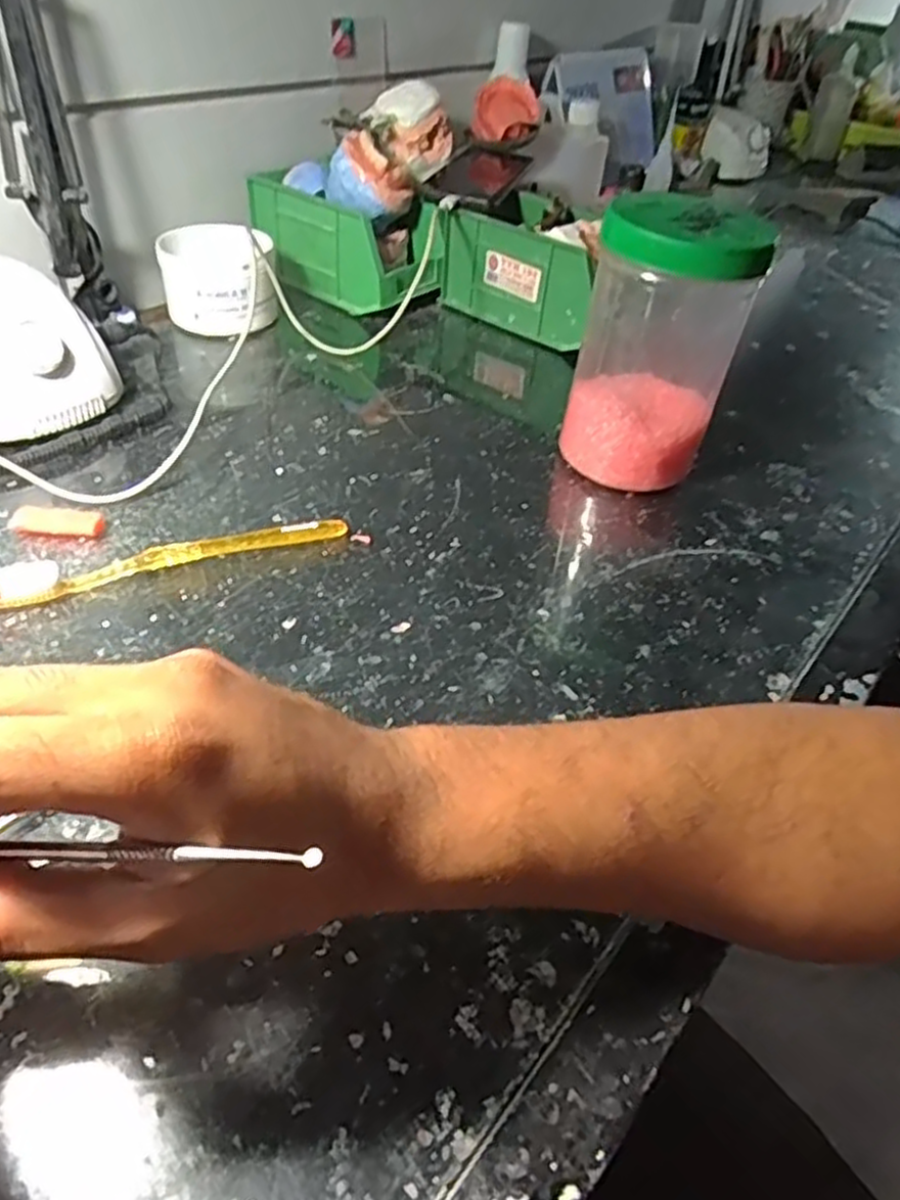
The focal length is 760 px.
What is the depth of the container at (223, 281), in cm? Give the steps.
Edges: (162, 284), (271, 284)
Real span ≈ 9.1 cm
Span in pixels = 271 - 162 = 109 px
Distance = focal length * real span / span in pixels = 760 * 9.1 / 109 = 63.4 cm
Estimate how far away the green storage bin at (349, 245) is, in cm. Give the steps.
Edges: (252, 226), (442, 268)
Real span ≈ 18.0 cm
Span in pixels = sqrt((442 - 252)^2 + (268 - 226)^2) = 195 px
Distance = focal length * real span / span in pixels = 760 * 18.0 / 195 = 70.2 cm
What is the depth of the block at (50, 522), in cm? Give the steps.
Edges: (9, 520), (105, 525)
Real span ≈ 5.5 cm
Span in pixels = sqrt((105 - 9)^2 + (525 - 520)^2) = 96 px
Distance = focal length * real span / span in pixels = 760 * 5.5 / 96 = 43.5 cm
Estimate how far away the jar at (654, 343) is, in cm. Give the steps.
Edges: (703, 196), (591, 482)
Real span ≈ 19.3 cm
Span in pixels = sqrt((703 - 591)^2 + (482 - 196)^2) = 307 px
Distance = focal length * real span / span in pixels = 760 * 19.3 / 307 = 47.8 cm
